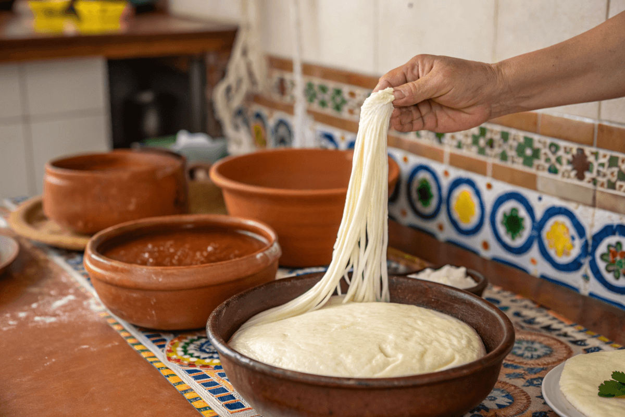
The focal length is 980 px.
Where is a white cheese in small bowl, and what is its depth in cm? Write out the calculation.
Position in the image: (447, 276)
Endpoints: (408, 275), (474, 280)
Apparent span = sqrt((474 - 408)^2 + (280 - 275)^2) = 66 px
Real span ≈ 8.7 cm
Depth = focal length * real span / apparent span = 980 * 8.7 / 66 = 129.2 cm
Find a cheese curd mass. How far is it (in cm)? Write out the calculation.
Position in the image: (362, 340)
Endpoints: (229, 344), (480, 340)
Apparent span = sqrt((480 - 229)^2 + (344 - 340)^2) = 251 px
Real span ≈ 27.0 cm
Depth = focal length * real span / apparent span = 980 * 27.0 / 251 = 105.4 cm
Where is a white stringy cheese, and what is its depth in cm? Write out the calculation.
Position in the image: (362, 318)
Endpoints: (349, 376), (382, 90)
Apparent span = sqrt((382 - 349)^2 + (376 - 90)^2) = 288 px
Real span ≈ 32.2 cm
Depth = focal length * real span / apparent span = 980 * 32.2 / 288 = 109.6 cm
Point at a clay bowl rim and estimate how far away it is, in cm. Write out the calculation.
Position in the image: (369, 382)
Endpoints: (211, 342), (511, 350)
Apparent span = sqrt((511 - 211)^2 + (350 - 342)^2) = 300 px
Real span ≈ 29.1 cm
Depth = focal length * real span / apparent span = 980 * 29.1 / 300 = 95.1 cm
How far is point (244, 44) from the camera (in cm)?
201.1
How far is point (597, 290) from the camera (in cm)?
128.5
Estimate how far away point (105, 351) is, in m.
1.19
